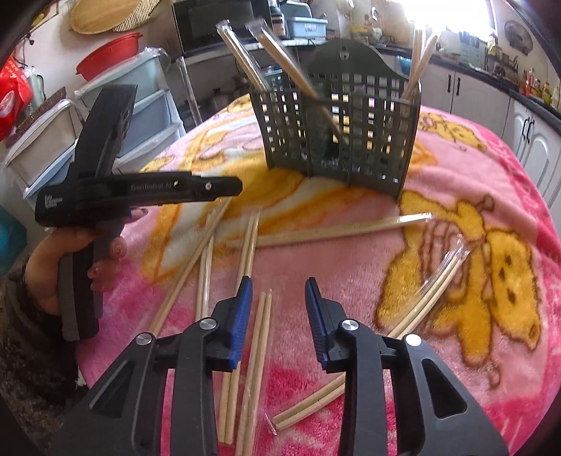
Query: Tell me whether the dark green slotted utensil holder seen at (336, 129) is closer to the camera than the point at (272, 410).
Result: No.
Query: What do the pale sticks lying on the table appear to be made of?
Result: Wood
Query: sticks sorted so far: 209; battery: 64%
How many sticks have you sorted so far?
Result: I have sorted 209 sticks so far.
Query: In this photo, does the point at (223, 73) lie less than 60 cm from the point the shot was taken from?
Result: No.
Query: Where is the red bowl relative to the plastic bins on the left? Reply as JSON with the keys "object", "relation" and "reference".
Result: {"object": "red bowl", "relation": "on", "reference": "plastic bins"}
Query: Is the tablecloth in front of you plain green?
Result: No, it's pink with a yellow pattern.
